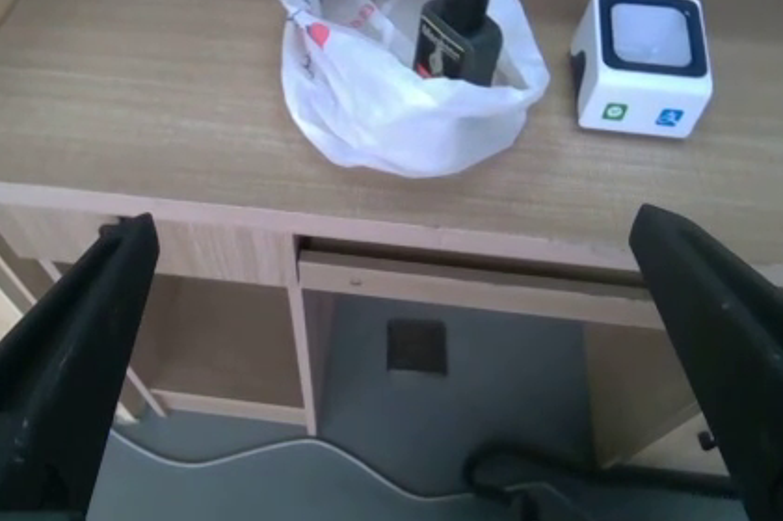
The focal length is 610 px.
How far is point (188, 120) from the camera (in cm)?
52.8
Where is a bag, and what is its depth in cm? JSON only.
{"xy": [398, 123], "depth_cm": 43.1}
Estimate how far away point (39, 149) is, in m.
0.506
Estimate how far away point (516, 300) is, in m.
0.589
